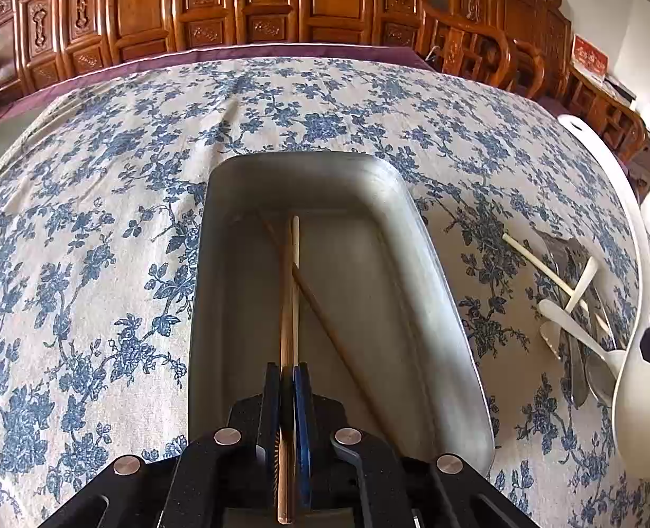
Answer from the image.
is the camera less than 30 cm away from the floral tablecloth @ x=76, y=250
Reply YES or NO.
YES
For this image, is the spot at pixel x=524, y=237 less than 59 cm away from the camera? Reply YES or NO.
YES
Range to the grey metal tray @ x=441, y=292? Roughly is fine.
I'd say 16 cm.
